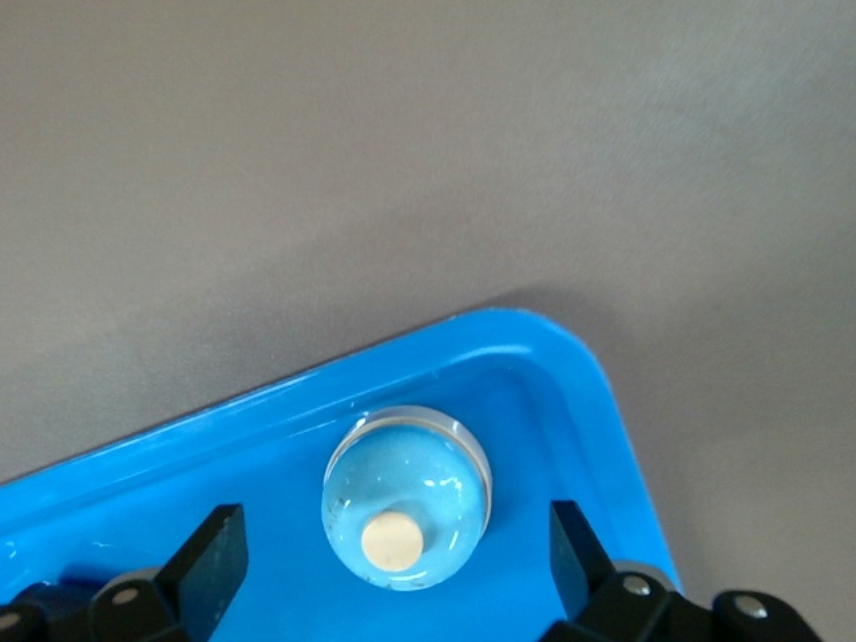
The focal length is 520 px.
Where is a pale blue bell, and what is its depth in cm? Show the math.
Location: (405, 498)
Edges: (406, 405), (406, 590)
Span in pixels = 590 - 405 = 185 px
Physical span ~ 6.4 cm
Distance = focal length * physical span / span in pixels = 520 * 6.4 / 185 = 18.0 cm
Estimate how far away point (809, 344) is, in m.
0.186
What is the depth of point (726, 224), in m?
0.183
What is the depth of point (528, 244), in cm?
19.2
